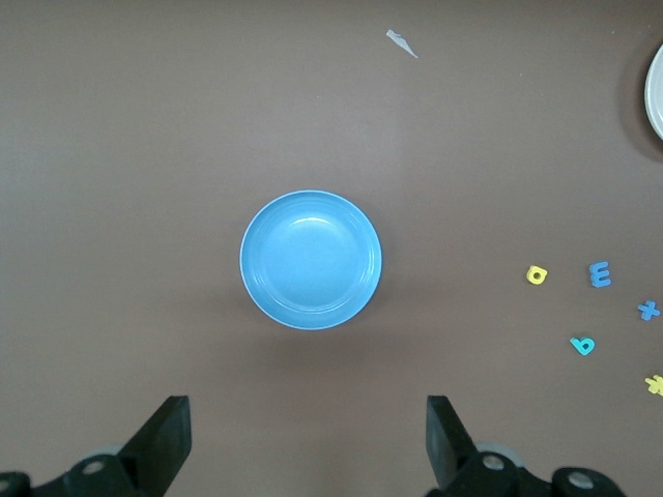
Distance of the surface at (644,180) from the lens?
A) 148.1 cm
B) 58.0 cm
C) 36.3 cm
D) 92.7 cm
B)
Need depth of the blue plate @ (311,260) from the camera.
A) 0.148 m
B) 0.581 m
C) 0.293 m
B)
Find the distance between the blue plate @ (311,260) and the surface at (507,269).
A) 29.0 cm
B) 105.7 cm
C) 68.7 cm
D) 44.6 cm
A)
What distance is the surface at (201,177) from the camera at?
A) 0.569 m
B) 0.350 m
A)
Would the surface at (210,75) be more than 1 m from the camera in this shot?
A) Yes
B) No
B)
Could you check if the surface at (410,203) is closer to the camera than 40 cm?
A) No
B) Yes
A)
